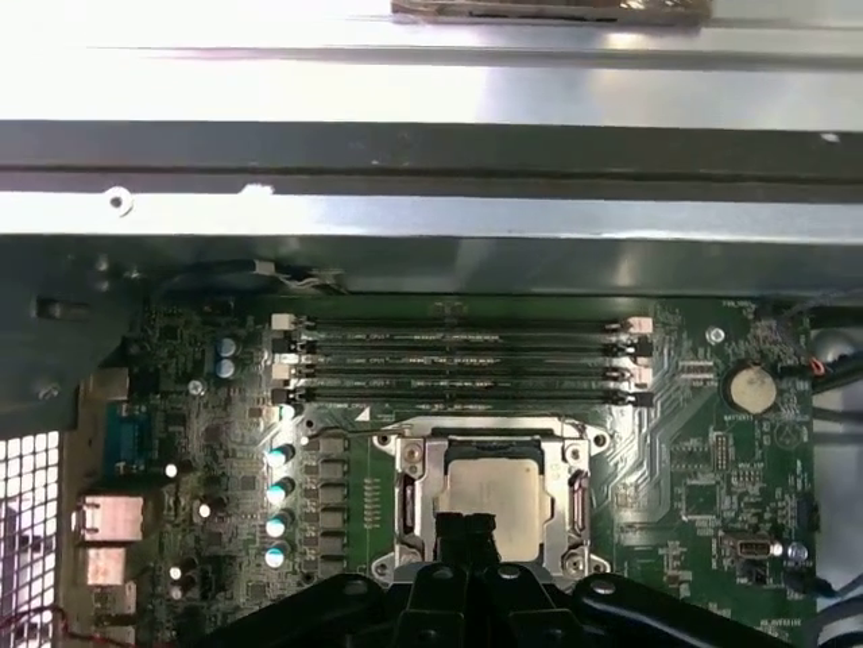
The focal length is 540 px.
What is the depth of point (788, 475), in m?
0.234
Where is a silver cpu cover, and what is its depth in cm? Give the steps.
Position in the image: (519, 469)
Edges: (395, 498), (590, 502)
Apparent size = √((590 - 395)² + (502 - 498)²) = 195 px
True size ≈ 8.3 cm
Depth = focal length × true size / apparent size = 540 × 8.3 / 195 = 23.0 cm
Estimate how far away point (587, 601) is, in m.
0.104
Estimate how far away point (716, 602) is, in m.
0.231
